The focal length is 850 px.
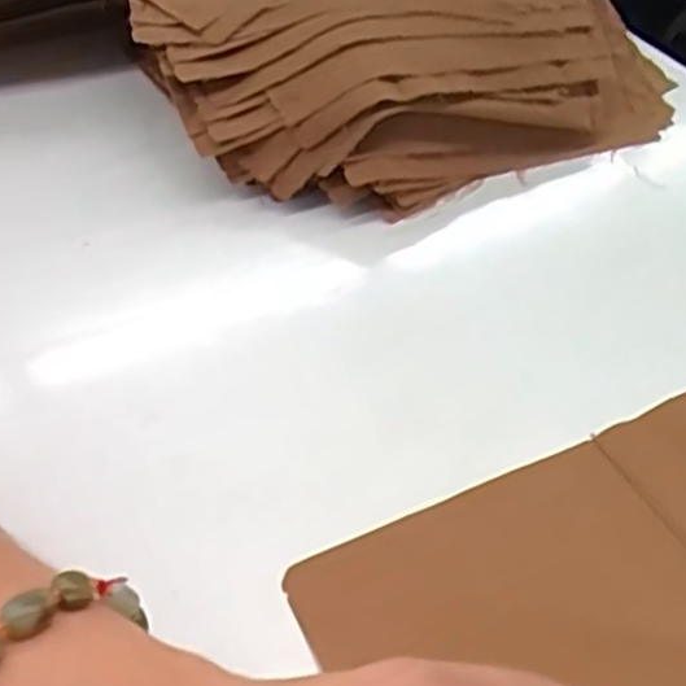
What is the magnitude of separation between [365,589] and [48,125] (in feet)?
1.056

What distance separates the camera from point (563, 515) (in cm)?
30.7

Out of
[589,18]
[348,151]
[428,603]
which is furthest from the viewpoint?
[589,18]

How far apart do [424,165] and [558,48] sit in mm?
107

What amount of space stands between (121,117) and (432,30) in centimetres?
18.0

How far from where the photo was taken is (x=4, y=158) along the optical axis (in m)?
0.451

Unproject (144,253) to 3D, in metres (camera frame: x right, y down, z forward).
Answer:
(-0.102, -0.046, 0.437)

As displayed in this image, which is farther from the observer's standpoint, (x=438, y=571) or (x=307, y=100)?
(x=307, y=100)

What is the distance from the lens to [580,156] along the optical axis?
471mm

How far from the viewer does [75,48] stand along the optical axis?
1.848 ft

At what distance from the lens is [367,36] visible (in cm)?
42.0

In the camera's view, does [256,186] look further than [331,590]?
Yes

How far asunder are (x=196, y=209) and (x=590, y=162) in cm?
22.0

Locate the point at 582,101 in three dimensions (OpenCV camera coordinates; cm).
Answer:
(13.5, -13.5, 46.7)

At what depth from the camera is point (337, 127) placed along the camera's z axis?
411 mm

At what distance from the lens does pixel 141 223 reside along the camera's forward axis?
1.441ft

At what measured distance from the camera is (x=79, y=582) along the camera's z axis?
224 mm

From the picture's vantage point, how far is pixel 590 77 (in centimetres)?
46.8

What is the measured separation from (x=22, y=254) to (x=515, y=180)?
26.1cm

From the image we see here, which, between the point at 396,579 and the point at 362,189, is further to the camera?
the point at 362,189

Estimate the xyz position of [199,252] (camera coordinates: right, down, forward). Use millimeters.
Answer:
(-73, -46, 431)

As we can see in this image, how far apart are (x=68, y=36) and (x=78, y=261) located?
199 mm

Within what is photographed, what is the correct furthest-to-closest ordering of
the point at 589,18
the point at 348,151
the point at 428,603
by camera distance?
the point at 589,18, the point at 348,151, the point at 428,603
